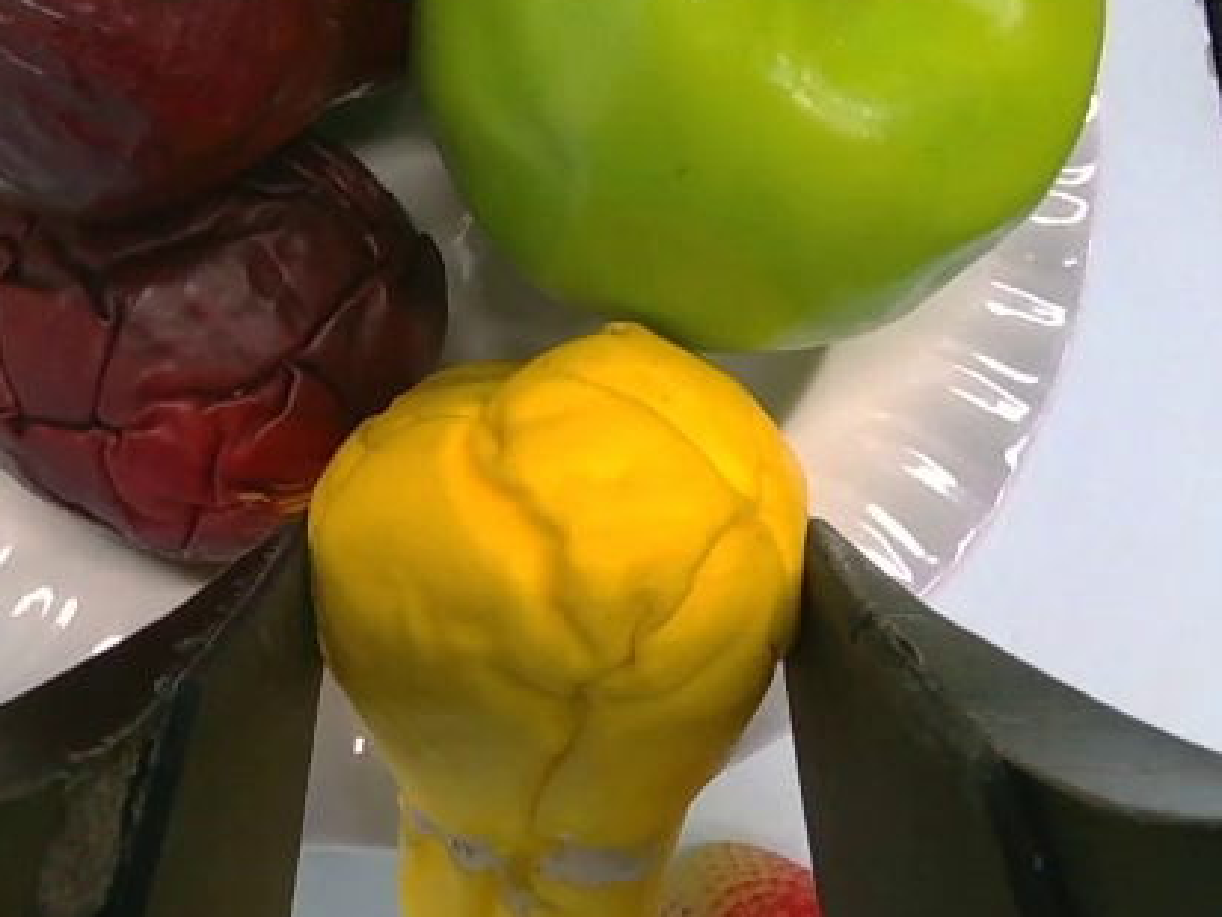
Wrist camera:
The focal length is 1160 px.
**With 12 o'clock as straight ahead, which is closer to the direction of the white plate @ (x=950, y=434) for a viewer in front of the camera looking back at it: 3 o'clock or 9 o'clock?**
9 o'clock

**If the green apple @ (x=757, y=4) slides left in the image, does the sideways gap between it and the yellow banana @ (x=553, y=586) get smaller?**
yes

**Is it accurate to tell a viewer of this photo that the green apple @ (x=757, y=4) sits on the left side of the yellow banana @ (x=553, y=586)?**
no

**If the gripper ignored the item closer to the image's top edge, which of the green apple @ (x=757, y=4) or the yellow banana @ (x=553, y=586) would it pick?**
the yellow banana

